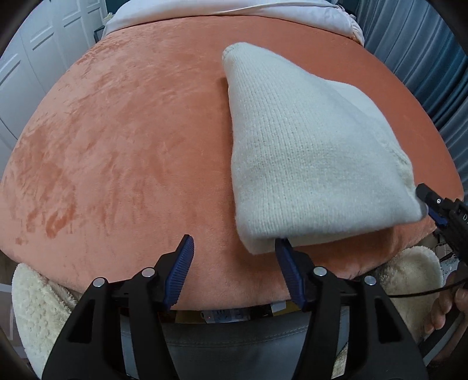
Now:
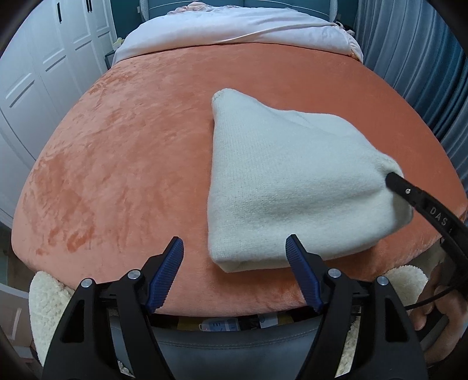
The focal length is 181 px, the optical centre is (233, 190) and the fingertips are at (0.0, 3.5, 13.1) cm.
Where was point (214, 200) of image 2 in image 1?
[242, 161]
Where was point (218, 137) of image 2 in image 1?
[239, 87]
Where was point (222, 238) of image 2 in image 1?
[255, 209]
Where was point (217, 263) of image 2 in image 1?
[244, 242]
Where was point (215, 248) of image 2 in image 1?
[245, 223]
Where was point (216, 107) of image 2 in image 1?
[231, 58]
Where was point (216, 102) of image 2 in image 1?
[230, 54]
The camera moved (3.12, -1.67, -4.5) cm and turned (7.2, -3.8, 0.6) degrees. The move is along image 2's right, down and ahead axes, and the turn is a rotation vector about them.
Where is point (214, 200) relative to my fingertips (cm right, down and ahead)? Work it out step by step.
Match in image 1: (242, 161)
Lens distortion: small
Without the rotation = (242, 161) rotated by (-7.2, 3.8, -0.6) degrees = (254, 184)
Shift in x = 254 − 214 = 40 px
Pixels from centre = 254 − 233 = 21 px
Depth = (focal length × move right − pixels from centre × move ahead) ÷ shift = (181 × 3.12 − 21 × (-4.5)) ÷ 40 = (564.72 − (-94.5)) ÷ 40 = 659.22 ÷ 40 = 16.5 cm
Right of the camera = (x − centre x) × depth ÷ focal length = (214 − 233) × 16.5 ÷ 181 = -1.7 cm
Down from the camera = (y − centre y) × depth ÷ focal length = (200 − 190) × 16.5 ÷ 181 = 0.9 cm
From the fingertips = (right, down, depth) − fingertips = (-1.7, 0.9, 16.5) − (0.0, 3.5, 13.1) = (-1.7, -2.6, 3.4) cm
Between the fingers? no
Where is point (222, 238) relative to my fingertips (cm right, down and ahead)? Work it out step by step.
Match in image 1: (255, 209)
Lens distortion: small
Without the rotation = (255, 209) rotated by (-7.2, 3.8, -0.6) degrees = (268, 232)
Shift in x = 268 − 222 = 46 px
Pixels from centre = 268 − 233 = 35 px
Depth = (focal length × move right − pixels from centre × move ahead) ÷ shift = (181 × 3.12 − 35 × (-4.5)) ÷ 46 = (564.72 − (-157.5)) ÷ 46 = 722.22 ÷ 46 = 15.7 cm
Right of the camera = (x − centre x) × depth ÷ focal length = (222 − 233) × 15.7 ÷ 181 = -1.0 cm
Down from the camera = (y − centre y) × depth ÷ focal length = (238 − 190) × 15.7 ÷ 181 = 4.2 cm
From the fingertips = (right, down, depth) − fingertips = (-1.0, 4.2, 15.7) − (0.0, 3.5, 13.1) = (-1.0, 0.7, 2.6) cm
Between the fingers? no
